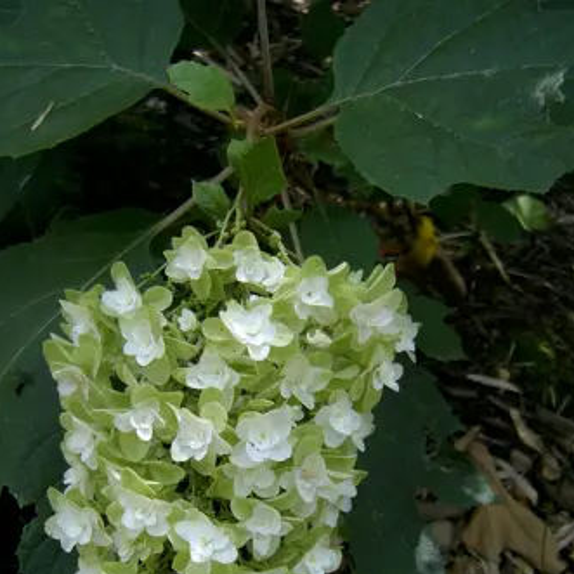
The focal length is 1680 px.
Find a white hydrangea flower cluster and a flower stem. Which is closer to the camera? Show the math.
White hydrangea flower cluster: at (212, 477), depth ≈ 70.8 cm
Flower stem: at (304, 118), depth ≈ 81.7 cm
Depths: 70.8 < 81.7
Closer to the camera: white hydrangea flower cluster
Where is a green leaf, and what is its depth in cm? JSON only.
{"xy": [396, 505], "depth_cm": 87.0}
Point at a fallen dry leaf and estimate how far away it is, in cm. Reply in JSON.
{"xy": [507, 526], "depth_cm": 107.8}
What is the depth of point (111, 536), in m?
0.708
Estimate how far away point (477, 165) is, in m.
0.758
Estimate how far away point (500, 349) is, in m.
1.159
